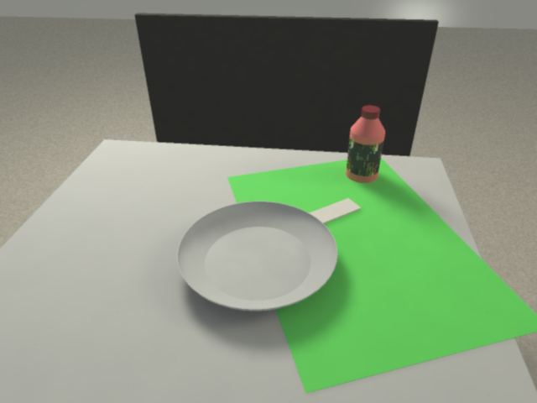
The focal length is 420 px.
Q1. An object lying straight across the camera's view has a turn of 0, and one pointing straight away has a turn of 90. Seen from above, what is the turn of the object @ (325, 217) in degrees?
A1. 31

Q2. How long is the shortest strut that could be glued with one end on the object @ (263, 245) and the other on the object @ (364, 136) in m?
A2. 0.16

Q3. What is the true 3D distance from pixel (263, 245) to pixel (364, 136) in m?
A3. 0.26

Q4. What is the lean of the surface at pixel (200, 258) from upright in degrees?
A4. 67

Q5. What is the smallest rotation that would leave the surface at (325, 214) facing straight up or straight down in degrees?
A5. 0

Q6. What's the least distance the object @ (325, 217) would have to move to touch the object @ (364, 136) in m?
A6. 0.06

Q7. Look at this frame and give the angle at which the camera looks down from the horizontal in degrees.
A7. 35

